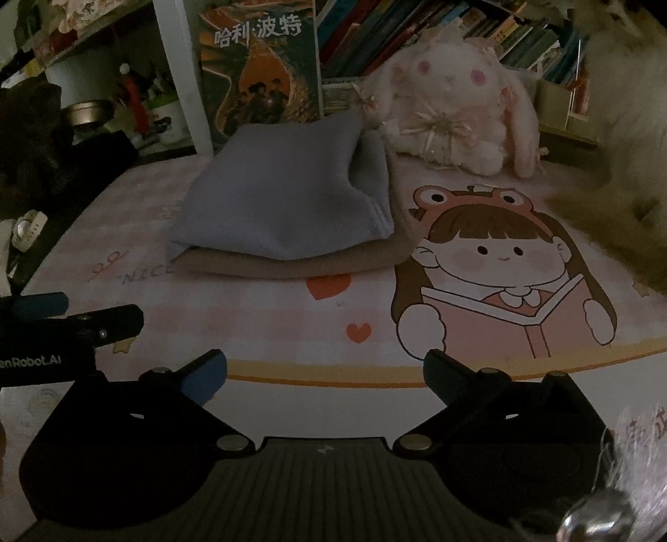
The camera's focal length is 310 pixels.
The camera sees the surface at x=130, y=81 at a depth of 15 in.
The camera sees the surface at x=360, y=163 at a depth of 10 in.
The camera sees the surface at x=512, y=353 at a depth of 7 in.
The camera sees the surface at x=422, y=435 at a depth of 2 in.
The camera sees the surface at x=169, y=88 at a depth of 20 in.
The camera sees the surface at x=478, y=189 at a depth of 12 in.
